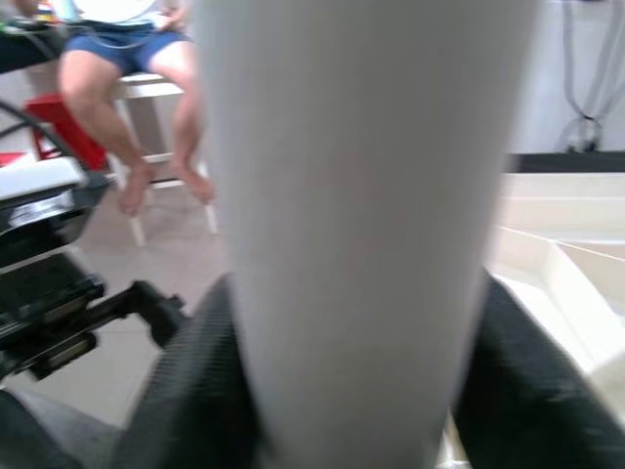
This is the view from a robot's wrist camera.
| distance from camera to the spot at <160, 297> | 9.4 inches. |
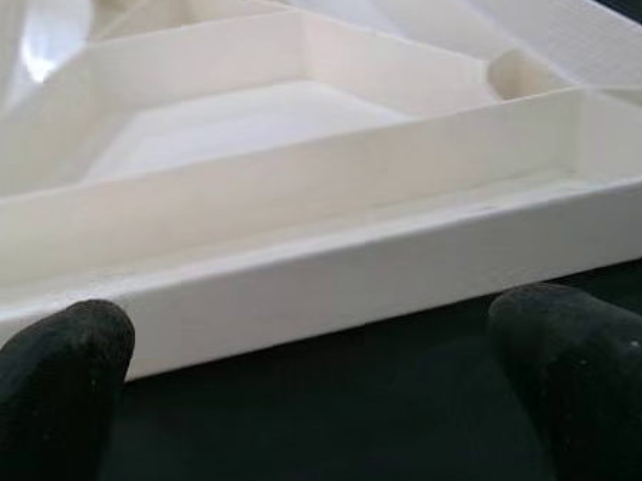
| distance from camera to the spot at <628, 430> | 2.8 inches. |
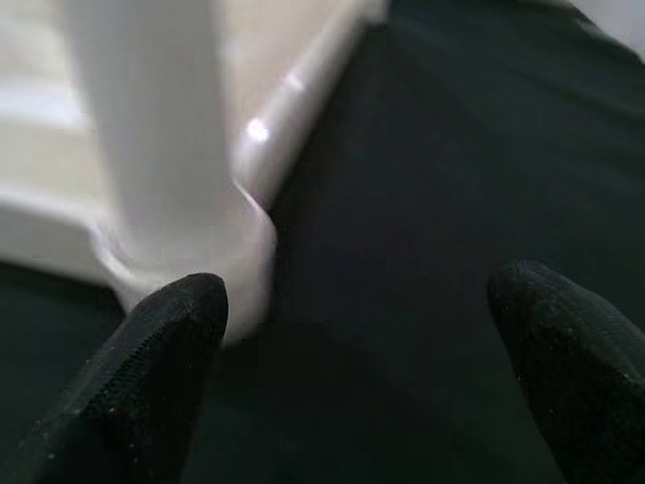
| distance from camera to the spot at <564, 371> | 2.7 inches. |
